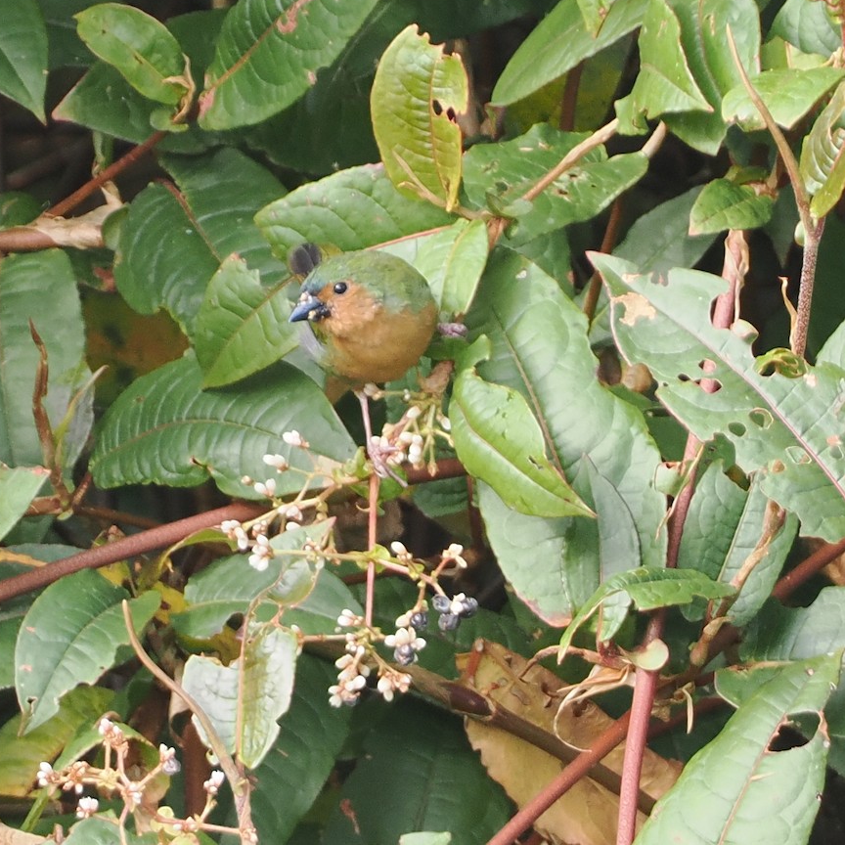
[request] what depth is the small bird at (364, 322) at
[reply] 22.8 in
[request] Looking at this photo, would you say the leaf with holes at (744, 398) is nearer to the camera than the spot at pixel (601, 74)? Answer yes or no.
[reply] yes
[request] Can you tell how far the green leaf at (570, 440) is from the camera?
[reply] 22.0 in
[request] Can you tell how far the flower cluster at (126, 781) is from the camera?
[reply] 20.1 in
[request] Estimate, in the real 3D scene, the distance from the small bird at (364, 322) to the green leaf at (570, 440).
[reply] 3.0 in
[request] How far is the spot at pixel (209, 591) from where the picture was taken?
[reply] 24.4 in
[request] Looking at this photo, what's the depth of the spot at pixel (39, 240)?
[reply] 27.9 in
